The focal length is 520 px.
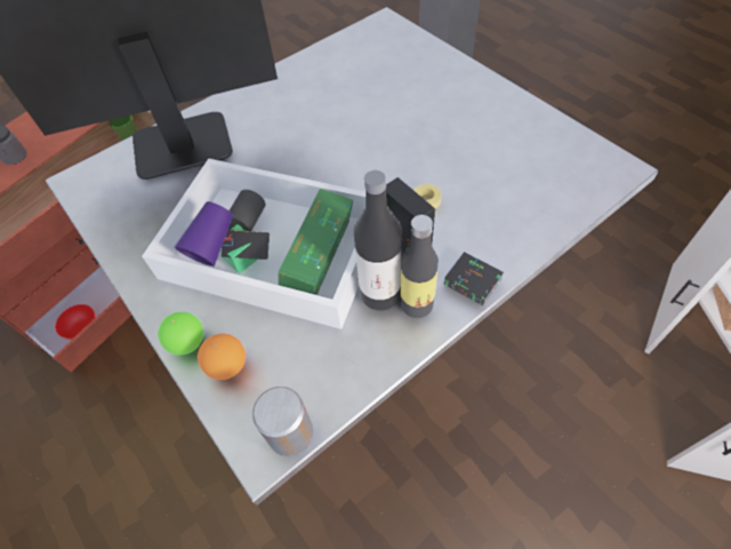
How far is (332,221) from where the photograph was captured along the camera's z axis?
96.8 centimetres

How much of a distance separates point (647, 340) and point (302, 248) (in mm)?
1477

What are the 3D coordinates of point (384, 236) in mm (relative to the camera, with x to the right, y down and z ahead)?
(28, -57, 782)

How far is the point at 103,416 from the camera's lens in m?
1.800

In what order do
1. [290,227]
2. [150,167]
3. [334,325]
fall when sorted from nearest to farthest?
1. [334,325]
2. [290,227]
3. [150,167]

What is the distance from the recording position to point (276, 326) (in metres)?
0.940

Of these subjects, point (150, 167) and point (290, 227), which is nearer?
point (290, 227)

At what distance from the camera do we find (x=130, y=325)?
1.998 meters

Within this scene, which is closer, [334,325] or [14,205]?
[334,325]

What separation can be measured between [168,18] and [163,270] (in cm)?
47.6

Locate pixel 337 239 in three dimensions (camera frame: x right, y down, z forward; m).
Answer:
(-0.052, -0.065, 0.976)

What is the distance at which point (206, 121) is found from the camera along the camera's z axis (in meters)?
1.250

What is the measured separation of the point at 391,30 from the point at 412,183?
579 millimetres

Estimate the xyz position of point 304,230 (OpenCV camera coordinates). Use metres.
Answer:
(-0.111, -0.080, 0.949)

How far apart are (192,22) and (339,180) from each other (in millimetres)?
416

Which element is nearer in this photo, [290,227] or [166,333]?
[166,333]

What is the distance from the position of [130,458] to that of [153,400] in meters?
0.197

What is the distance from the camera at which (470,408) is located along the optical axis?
1.750 m

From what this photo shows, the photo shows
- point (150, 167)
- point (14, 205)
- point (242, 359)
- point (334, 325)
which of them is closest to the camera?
point (242, 359)

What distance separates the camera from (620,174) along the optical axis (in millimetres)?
1102

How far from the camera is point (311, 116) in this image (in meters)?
1.257

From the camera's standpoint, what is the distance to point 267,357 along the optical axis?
0.907 metres

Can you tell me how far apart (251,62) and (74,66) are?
33.9cm
